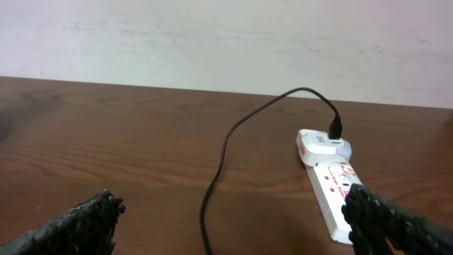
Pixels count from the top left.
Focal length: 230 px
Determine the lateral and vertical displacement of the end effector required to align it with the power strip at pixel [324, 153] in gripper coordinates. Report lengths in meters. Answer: right 0.138, down 0.096
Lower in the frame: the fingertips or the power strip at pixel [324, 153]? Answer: the fingertips
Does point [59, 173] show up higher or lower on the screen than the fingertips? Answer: higher
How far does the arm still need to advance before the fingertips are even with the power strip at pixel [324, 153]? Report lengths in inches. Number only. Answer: 8.0
